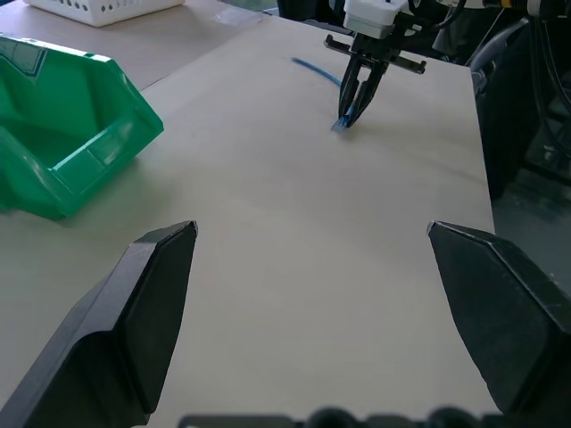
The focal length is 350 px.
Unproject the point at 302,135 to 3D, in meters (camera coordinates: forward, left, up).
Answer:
(0.375, -0.018, 0.086)

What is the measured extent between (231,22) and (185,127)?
1.139ft

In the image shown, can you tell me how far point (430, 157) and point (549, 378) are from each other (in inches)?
13.65

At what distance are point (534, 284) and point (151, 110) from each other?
11.42 inches

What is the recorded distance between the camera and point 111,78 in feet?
0.890

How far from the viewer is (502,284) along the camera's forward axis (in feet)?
0.235

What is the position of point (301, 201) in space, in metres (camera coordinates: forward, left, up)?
(0.300, -0.013, 0.011)

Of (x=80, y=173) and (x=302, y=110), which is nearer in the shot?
(x=80, y=173)

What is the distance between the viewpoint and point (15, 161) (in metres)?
0.223

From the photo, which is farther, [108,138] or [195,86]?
[195,86]

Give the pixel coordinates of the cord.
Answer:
[312, 68]

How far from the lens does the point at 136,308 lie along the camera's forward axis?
0.064 metres

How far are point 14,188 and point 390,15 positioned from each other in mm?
335

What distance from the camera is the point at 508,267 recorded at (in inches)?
2.81

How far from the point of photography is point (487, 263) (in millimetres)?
77

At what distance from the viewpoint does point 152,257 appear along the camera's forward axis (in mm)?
74

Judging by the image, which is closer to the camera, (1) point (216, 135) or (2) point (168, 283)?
(2) point (168, 283)

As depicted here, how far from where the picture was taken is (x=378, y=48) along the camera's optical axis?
13.78 inches
